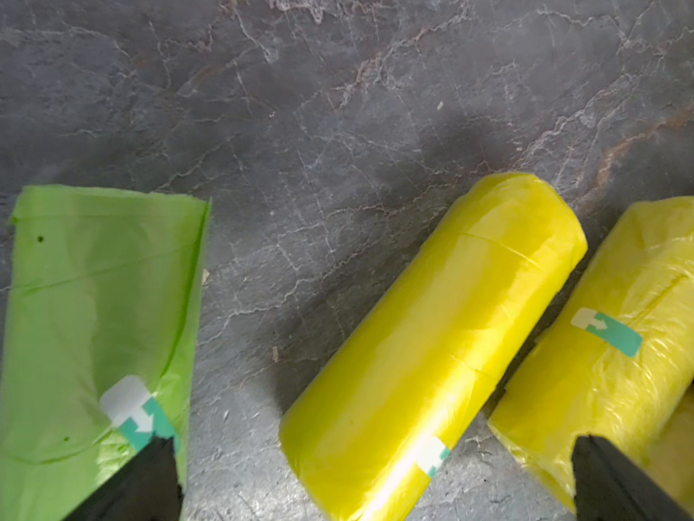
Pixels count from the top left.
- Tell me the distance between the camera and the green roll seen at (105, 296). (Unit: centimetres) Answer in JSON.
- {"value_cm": 11.1}
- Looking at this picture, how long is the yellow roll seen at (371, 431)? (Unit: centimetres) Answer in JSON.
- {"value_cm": 12.8}
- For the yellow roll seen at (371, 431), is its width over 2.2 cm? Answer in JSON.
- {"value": true}
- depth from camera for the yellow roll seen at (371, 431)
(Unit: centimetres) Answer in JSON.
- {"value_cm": 13.8}
